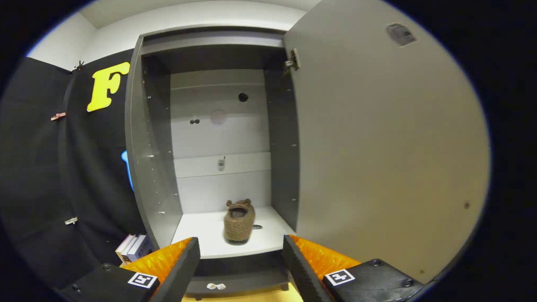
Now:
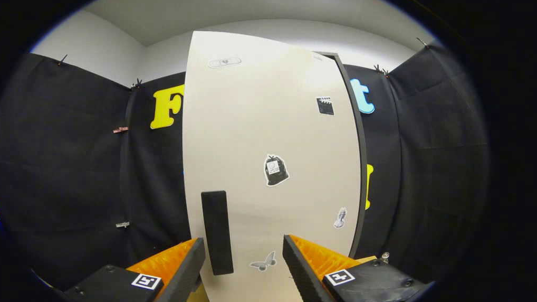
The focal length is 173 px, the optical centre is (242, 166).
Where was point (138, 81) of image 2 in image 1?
[80, 63]
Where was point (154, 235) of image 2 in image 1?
[104, 229]
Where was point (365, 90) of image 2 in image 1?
hidden
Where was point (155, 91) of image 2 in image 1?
[95, 71]
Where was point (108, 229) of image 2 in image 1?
[60, 228]
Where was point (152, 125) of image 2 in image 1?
[89, 108]
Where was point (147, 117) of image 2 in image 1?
[84, 99]
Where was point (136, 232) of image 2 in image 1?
[86, 228]
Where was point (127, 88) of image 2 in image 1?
[68, 72]
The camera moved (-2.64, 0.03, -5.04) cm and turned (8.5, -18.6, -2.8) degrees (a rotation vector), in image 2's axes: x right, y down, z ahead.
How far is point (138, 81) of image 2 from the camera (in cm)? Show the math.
Match in image 1: (80, 63)
Lens distortion: too large to triangulate
Depth by eye ≈ 106.6 cm
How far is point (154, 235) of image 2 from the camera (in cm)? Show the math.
Match in image 1: (104, 229)
Lens distortion: too large to triangulate
Depth by eye ≈ 93.3 cm
